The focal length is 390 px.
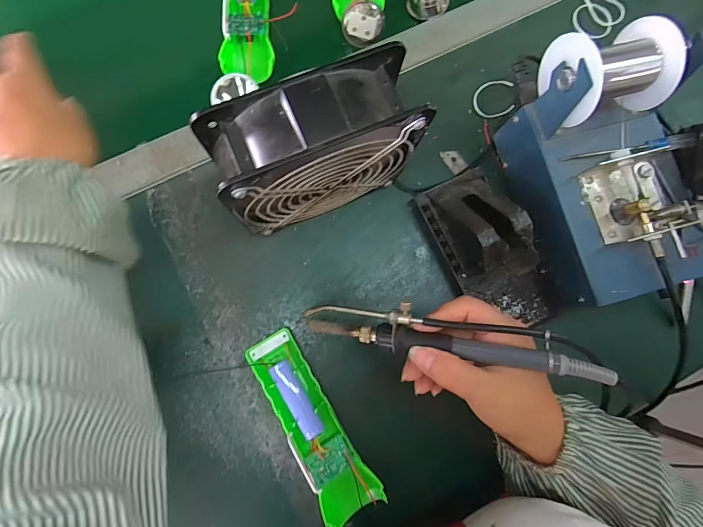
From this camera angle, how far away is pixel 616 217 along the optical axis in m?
0.318

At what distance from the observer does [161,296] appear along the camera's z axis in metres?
0.352

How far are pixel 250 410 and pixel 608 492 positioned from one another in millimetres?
271

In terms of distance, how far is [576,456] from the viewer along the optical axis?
0.268 meters

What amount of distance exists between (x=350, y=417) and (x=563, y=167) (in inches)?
11.20

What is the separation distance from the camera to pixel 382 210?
1.240 ft

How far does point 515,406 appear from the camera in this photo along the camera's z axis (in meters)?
0.260

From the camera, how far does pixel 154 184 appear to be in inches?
14.21

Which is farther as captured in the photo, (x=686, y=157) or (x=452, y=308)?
(x=686, y=157)

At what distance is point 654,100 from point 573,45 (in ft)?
0.263

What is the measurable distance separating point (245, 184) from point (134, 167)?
19.9 centimetres

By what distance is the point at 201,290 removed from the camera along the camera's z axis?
0.356 meters

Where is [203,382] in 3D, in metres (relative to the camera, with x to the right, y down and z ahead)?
(-0.131, 0.104, 0.347)

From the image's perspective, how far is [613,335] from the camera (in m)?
0.458

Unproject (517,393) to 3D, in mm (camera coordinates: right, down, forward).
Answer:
(106, 83, 257)

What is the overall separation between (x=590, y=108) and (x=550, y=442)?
232 mm

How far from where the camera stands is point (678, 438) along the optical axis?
0.719m

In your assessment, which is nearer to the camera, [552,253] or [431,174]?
[552,253]

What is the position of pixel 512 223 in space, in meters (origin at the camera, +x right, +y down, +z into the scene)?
(0.129, -0.033, 0.315)

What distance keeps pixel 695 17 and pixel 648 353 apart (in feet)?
1.205

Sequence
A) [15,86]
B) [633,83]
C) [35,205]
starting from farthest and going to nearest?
[633,83] > [15,86] > [35,205]

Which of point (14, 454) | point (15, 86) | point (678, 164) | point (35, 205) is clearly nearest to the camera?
point (14, 454)

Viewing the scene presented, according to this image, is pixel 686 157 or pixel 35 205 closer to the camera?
pixel 35 205
